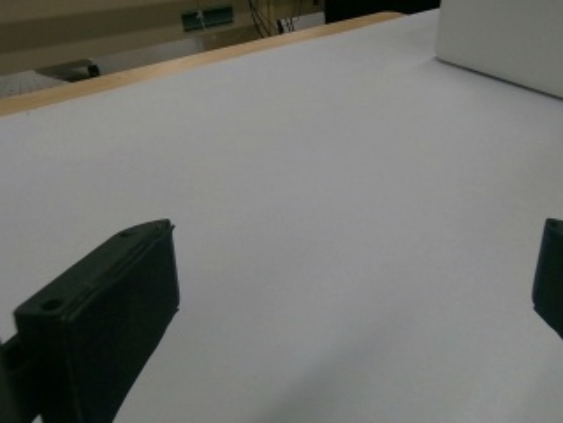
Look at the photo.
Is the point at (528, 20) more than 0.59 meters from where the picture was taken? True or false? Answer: False
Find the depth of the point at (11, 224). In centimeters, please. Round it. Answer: 22 centimeters
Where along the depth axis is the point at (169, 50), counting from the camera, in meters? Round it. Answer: 1.89 meters
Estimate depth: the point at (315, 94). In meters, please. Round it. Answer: 0.35 meters
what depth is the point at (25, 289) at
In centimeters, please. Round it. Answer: 19 centimeters
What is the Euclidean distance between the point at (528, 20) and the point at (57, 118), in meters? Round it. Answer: 0.41 meters
